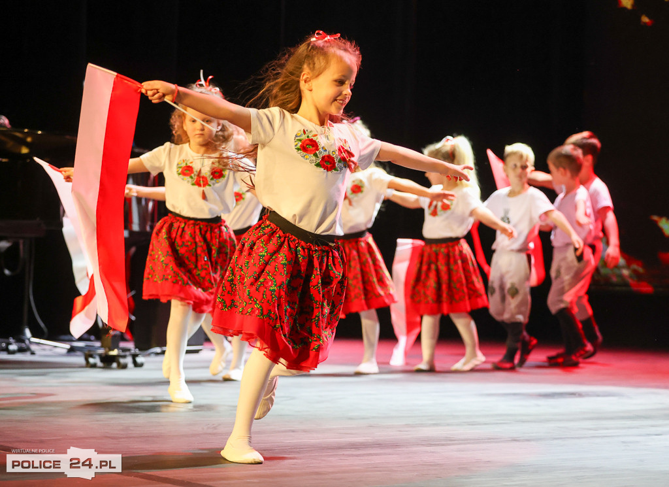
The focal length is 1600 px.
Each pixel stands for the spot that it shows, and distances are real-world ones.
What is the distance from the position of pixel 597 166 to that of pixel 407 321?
3.35 m

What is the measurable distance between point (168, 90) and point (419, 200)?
18.8 ft

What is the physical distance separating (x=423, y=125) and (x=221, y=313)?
30.3 feet

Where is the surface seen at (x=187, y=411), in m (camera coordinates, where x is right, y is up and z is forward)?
(-0.55, -0.63, 5.98)

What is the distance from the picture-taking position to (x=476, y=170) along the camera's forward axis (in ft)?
44.0

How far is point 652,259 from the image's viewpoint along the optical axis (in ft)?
40.0

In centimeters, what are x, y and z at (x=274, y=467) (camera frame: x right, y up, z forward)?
(-16, -58, 416)

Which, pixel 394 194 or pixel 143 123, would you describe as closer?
pixel 394 194

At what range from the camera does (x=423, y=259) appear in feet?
32.1

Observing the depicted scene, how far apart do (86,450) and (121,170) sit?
97 cm

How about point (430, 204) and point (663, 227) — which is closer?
point (430, 204)

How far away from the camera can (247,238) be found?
459 centimetres

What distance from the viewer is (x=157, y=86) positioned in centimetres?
411

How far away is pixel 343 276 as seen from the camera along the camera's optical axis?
4.76 meters

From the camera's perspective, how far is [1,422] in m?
5.29

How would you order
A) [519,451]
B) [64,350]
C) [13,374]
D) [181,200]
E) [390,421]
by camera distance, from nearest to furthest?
1. [519,451]
2. [390,421]
3. [181,200]
4. [13,374]
5. [64,350]

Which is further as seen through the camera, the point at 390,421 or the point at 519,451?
the point at 390,421

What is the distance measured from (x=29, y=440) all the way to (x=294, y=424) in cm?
113

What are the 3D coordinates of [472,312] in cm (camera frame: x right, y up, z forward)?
(128, -64, 1489)

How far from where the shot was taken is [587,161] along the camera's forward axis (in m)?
11.4

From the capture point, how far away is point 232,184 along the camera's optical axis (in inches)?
286

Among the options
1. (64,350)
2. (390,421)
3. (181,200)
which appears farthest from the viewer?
(64,350)

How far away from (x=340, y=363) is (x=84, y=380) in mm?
2585
